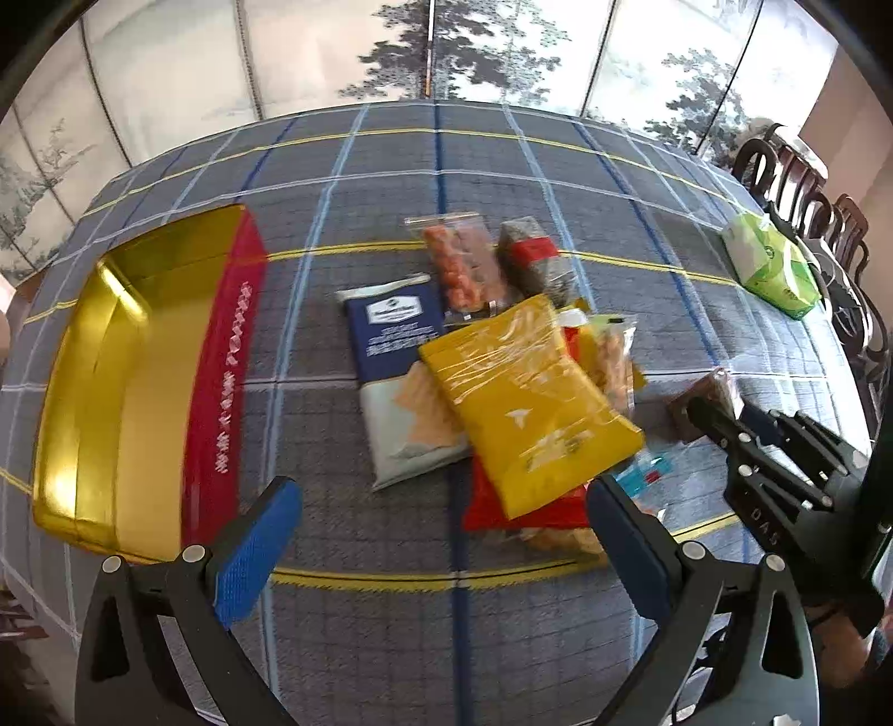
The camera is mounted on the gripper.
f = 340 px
Looking at the gripper camera image, is the yellow snack bag near <541, 429> wider than 0.1 m? Return a boolean.
False

i want the navy soda-cracker pack near <413, 432> where the yellow snack bag near <541, 429> is. how far left/right, up/down and forward/back in camera terms? Roughly is fine.
Right by 0.06 m, up by 0.00 m, back by 0.03 m.

